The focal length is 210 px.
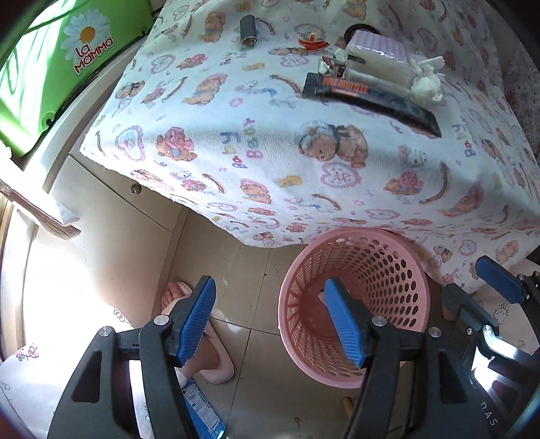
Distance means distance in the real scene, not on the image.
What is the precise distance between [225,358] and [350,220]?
43.0cm

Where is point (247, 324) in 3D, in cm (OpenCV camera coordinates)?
(-5.2, 23.9, 46.0)

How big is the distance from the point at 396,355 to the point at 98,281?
40.4cm

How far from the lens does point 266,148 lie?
108mm

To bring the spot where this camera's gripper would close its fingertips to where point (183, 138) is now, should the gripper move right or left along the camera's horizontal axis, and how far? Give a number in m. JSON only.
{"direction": "left", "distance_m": 0.053}

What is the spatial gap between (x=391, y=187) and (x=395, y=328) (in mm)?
82

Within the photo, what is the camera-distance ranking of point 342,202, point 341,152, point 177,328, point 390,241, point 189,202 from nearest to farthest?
point 177,328
point 341,152
point 342,202
point 189,202
point 390,241

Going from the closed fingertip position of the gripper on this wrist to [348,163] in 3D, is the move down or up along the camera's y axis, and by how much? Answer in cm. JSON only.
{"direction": "up", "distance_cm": 6.9}

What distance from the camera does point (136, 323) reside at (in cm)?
37.5

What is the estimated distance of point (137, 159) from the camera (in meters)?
0.133

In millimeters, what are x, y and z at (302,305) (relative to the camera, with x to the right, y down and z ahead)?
(78, 187, 456)

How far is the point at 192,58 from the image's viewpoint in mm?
156

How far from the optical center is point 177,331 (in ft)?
0.243

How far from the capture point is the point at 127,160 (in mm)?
136

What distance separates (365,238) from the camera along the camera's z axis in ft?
1.032

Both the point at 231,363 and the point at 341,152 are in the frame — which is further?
the point at 231,363

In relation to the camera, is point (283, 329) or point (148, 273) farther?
point (148, 273)

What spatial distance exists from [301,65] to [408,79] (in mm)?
86

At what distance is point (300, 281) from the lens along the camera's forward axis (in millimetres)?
369

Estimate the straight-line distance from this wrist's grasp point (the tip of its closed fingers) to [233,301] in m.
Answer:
0.393

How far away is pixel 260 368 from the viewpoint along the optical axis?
418mm

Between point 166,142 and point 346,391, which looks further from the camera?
point 346,391

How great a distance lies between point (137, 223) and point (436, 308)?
30.19 inches

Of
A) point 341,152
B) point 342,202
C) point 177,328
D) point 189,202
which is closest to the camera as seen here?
point 177,328

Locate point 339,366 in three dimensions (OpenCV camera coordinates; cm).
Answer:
(11.6, 23.3, 27.0)

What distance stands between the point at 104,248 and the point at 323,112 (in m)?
0.372

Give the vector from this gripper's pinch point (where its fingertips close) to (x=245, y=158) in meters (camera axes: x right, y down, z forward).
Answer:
(-0.014, -0.074, -0.014)
